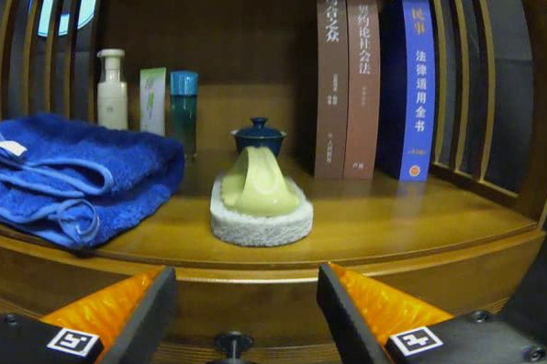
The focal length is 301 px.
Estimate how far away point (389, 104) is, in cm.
36.1
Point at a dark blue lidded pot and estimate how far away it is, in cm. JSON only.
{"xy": [259, 135], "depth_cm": 38.5}
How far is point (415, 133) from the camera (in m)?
0.323
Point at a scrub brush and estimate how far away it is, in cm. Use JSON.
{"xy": [259, 183], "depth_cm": 20.0}
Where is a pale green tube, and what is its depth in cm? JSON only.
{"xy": [152, 100], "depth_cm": 39.5}
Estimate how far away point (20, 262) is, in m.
0.151
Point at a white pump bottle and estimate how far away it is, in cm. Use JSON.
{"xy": [112, 89], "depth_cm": 37.8}
